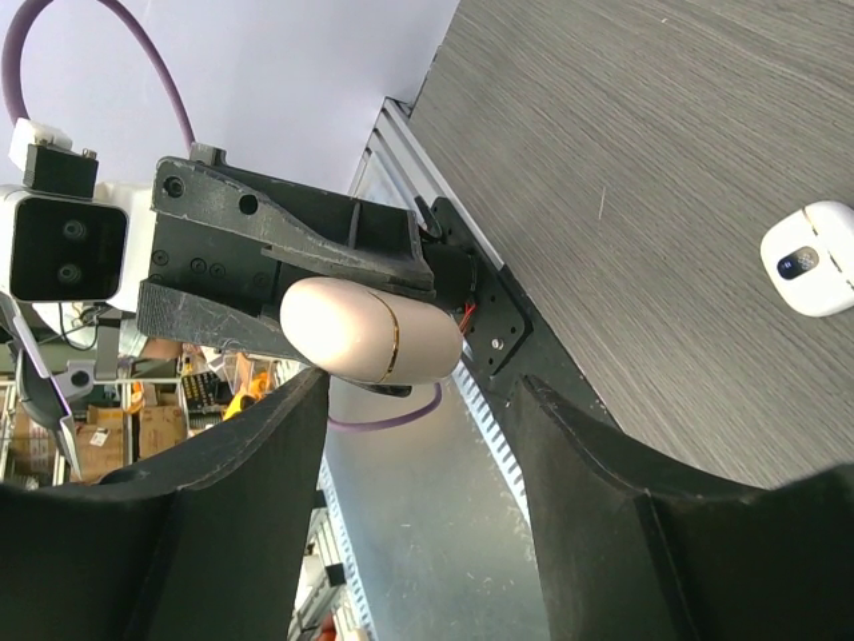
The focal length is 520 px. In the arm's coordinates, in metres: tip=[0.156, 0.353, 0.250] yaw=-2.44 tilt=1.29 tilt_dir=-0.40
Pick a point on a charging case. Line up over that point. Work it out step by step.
Charging case: pixel (807, 250)
Where the gripper would land: (437, 383)
Gap right in the image: about 0.024 m
Gap up in the image: about 0.067 m
Image right, in the arm's axes = (cos(yaw), sin(yaw)) = (cos(-2.44), sin(-2.44)) = (-0.764, -0.645)
Image up, in the arm's axes = (-sin(yaw), cos(yaw)) = (0.645, -0.764)
Move = gap right * image right + gap up * image up = 0.024 * (-0.764, -0.645) + 0.067 * (0.645, -0.764) = (0.025, -0.067) m
New position = tip + move = (0.156, 0.353) + (0.025, -0.067) = (0.181, 0.286) m
Distance to move = sqrt(0.025^2 + (-0.067)^2) = 0.072 m
Lined up before moving (within 0.02 m)? 0.072 >= 0.02, so no
